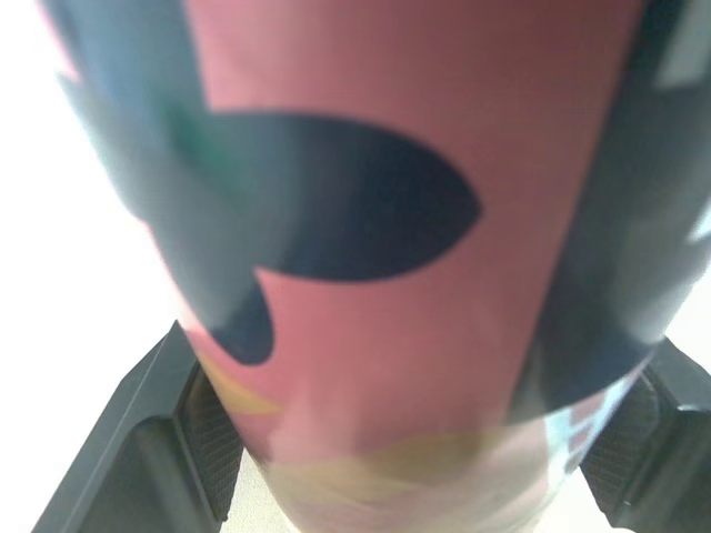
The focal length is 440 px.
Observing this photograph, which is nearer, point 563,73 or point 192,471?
point 563,73

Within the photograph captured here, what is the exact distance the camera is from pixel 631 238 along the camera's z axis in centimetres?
4.2

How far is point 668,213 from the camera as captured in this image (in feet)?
0.14

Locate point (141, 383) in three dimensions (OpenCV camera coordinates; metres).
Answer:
(-0.030, 0.016, 0.061)

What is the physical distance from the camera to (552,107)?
0.03 meters

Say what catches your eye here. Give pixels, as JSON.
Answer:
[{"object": "tube", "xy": [378, 222]}]

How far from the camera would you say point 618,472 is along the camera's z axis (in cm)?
6.4

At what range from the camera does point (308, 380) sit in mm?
55

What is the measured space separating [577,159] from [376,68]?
0.02 meters

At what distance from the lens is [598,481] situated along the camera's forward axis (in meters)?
0.07

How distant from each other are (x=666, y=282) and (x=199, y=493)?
6.7 cm

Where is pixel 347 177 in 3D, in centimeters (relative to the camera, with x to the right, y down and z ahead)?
(-0.1, -0.8, 3.7)

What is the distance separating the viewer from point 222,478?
0.223 ft

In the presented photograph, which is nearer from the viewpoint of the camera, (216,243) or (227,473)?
(216,243)

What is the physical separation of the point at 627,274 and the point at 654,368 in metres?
0.02

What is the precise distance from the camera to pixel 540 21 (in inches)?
1.18

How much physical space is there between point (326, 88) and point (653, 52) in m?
0.02

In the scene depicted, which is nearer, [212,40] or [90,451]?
[212,40]
